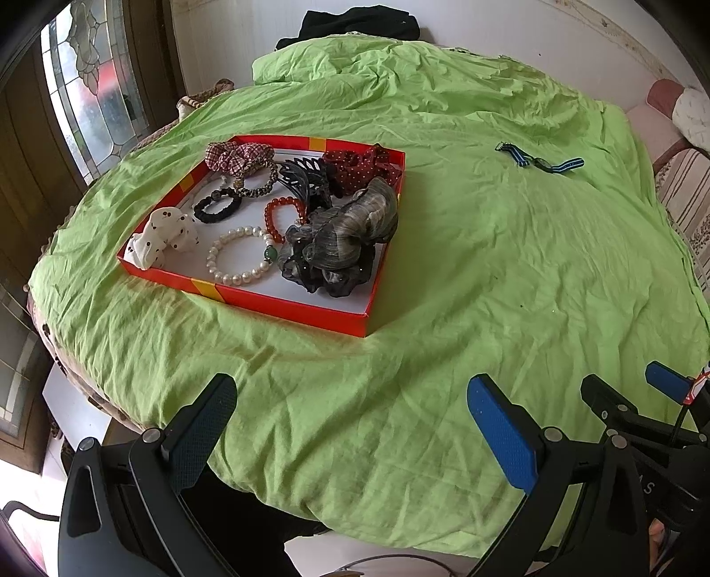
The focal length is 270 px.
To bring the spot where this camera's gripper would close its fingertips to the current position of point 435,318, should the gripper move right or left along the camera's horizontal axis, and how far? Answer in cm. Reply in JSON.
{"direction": "right", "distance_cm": 6.4}

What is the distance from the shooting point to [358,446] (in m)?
0.16

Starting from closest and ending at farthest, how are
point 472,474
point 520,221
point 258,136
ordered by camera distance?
1. point 472,474
2. point 520,221
3. point 258,136

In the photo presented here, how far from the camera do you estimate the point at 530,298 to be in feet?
0.74

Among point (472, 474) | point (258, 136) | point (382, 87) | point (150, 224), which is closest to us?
point (472, 474)

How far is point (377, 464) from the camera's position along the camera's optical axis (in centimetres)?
15.1

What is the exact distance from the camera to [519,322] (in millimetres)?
207

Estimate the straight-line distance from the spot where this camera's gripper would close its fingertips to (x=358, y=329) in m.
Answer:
0.06

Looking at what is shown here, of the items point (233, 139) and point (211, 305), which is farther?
point (233, 139)

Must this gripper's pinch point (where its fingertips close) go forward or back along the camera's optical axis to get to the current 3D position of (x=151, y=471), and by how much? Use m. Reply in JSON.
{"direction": "back", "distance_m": 0.085}

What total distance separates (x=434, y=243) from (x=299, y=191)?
151mm

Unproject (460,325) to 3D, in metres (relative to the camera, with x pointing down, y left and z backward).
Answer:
(0.023, -0.085, -0.203)

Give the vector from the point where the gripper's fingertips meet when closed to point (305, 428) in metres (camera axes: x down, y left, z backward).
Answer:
(0.049, 0.030, -0.026)

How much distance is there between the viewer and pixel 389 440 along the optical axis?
15.8cm

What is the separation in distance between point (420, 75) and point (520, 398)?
0.64m

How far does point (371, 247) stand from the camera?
195 mm

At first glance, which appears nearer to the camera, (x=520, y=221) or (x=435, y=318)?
(x=435, y=318)

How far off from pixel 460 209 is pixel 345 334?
0.698 feet

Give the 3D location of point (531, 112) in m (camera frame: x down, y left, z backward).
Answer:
(-0.424, -0.413, -0.417)

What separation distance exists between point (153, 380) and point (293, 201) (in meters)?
0.22

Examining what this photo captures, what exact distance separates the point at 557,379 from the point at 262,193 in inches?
13.58

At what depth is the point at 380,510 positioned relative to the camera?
13.6 cm

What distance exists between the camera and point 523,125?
42.7 centimetres

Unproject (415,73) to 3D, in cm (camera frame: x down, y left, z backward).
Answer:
(-50.0, -14.0, -44.9)

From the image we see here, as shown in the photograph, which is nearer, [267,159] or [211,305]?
[211,305]

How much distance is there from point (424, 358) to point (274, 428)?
0.371ft

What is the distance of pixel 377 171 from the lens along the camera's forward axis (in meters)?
0.29
